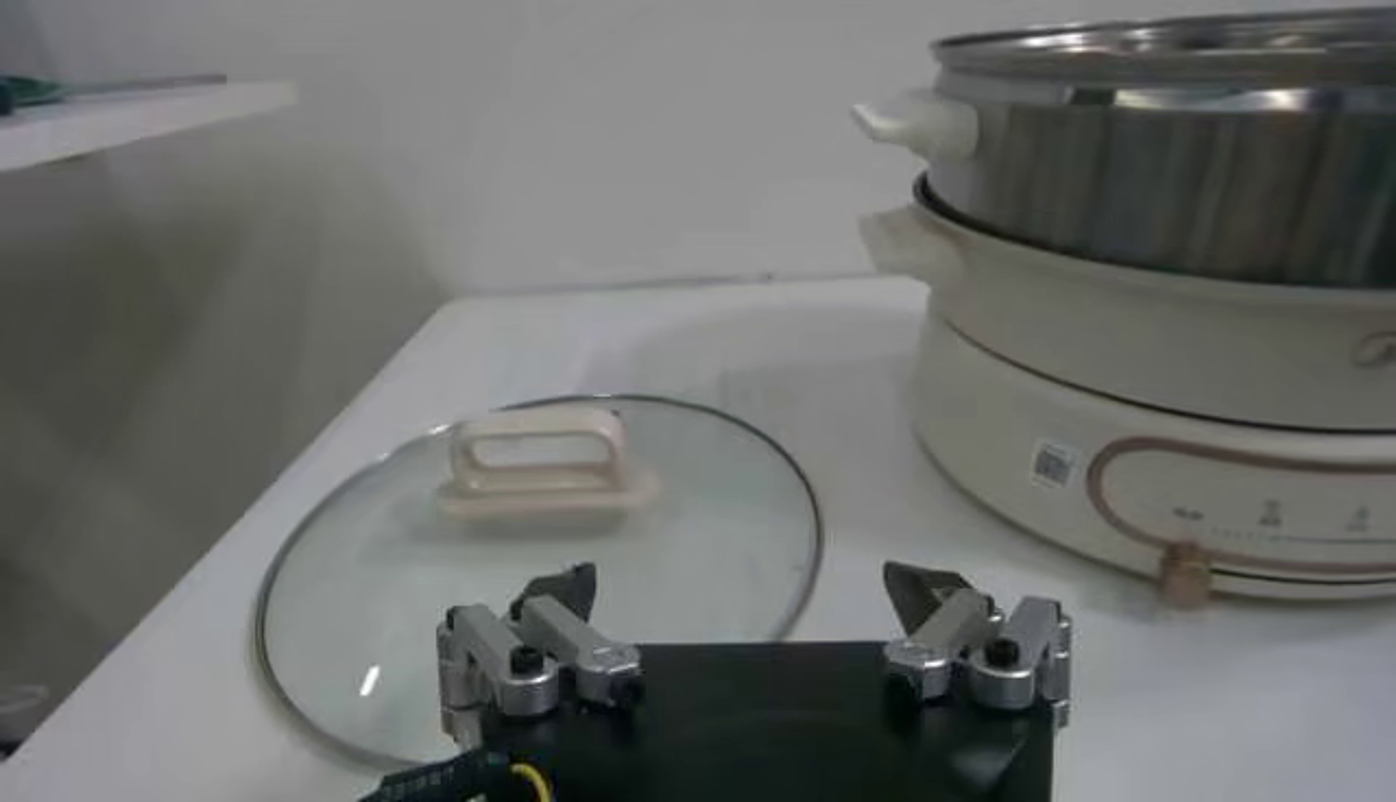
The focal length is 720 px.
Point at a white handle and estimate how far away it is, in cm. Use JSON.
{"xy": [923, 120], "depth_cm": 31.3}
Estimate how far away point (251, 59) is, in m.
0.63
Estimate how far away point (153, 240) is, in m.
0.71
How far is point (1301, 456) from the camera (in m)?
0.27
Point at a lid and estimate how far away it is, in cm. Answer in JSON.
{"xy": [638, 484], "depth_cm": 37.0}
